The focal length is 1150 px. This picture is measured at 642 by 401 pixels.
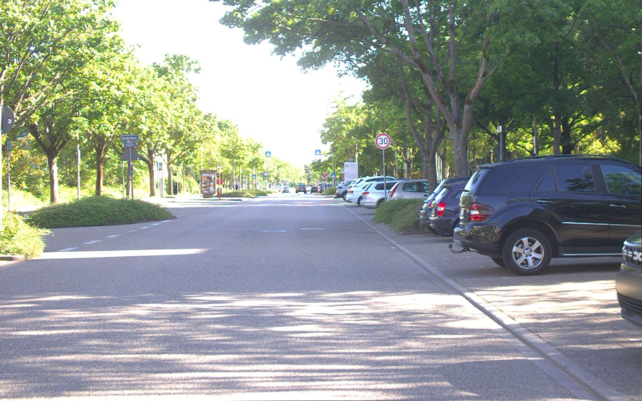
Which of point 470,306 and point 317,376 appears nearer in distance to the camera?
point 317,376

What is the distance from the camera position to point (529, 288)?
15.4m

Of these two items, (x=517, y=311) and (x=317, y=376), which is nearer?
(x=317, y=376)

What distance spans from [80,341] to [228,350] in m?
1.52

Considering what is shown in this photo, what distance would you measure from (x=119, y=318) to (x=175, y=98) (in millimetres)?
54575

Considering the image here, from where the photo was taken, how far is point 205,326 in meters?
11.8

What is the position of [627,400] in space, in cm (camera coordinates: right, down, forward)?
(211, 138, 782)

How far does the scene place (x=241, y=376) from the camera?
878 cm

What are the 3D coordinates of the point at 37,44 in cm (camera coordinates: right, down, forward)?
(-1125, -603, 4582)

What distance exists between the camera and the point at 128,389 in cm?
832

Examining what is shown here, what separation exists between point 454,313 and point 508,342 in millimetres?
2190

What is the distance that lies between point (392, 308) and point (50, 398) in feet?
20.0

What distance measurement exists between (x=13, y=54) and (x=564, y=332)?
38612 mm

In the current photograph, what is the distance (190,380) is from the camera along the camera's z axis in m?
8.79

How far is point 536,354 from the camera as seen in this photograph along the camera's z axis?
10012 millimetres

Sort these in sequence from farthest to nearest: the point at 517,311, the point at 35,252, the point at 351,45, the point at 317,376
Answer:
the point at 351,45, the point at 35,252, the point at 517,311, the point at 317,376

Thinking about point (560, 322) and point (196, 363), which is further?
point (560, 322)

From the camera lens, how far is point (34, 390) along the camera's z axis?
819 centimetres

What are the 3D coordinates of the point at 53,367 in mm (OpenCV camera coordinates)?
(-2165, 1387, 9351)

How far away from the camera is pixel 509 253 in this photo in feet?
56.8

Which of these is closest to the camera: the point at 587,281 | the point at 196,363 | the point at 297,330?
the point at 196,363

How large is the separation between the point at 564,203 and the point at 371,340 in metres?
7.09

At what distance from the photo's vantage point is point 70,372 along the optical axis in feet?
29.8
